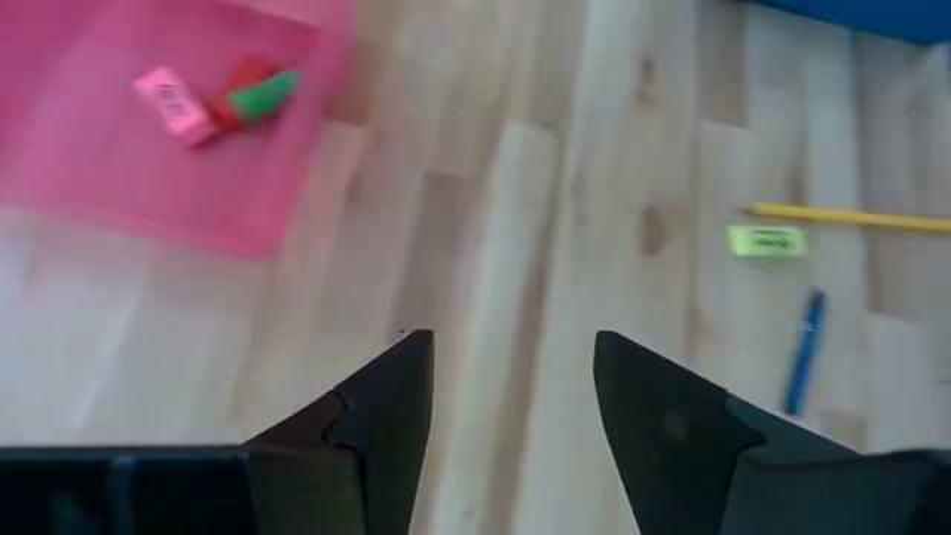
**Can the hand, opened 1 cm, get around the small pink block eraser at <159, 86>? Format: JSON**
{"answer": false}

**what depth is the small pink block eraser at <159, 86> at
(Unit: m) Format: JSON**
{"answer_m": 0.284}

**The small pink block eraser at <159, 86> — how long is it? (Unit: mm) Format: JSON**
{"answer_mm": 53}

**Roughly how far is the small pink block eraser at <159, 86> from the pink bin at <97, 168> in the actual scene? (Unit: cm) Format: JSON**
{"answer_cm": 6.0}

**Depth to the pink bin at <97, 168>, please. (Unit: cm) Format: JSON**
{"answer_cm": 27.4}

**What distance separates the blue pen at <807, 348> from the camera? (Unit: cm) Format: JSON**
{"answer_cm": 30.6}

